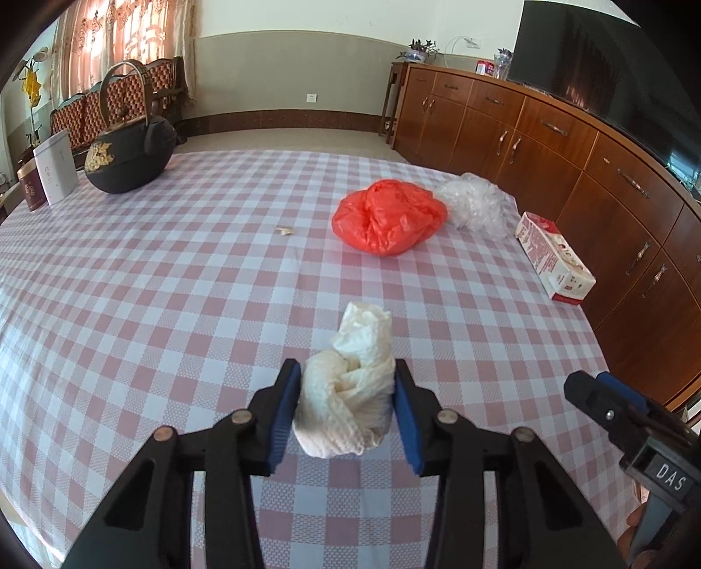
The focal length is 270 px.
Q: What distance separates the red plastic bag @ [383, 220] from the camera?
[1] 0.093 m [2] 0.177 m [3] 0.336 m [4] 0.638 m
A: [2] 0.177 m
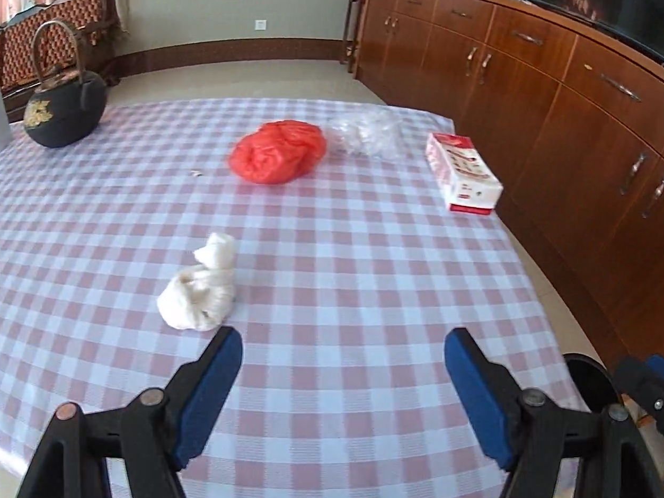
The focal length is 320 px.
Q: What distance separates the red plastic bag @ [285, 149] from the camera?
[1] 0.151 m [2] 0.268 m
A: [2] 0.268 m
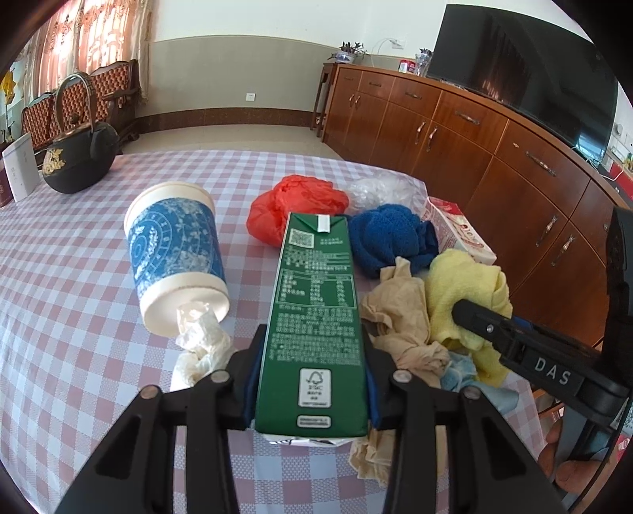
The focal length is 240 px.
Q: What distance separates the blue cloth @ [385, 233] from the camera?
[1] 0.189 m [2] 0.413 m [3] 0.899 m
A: [1] 0.189 m
